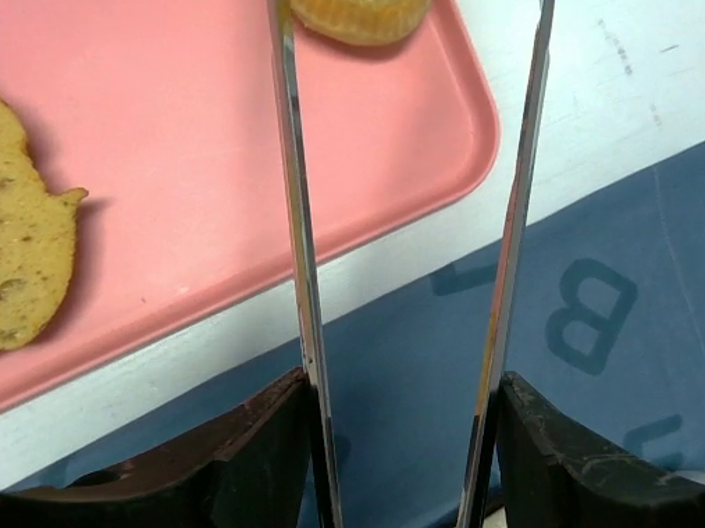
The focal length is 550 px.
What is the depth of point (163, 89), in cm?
21.9
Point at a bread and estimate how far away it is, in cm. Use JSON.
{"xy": [355, 13], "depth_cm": 21.2}
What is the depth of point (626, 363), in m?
0.301
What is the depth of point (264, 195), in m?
0.234
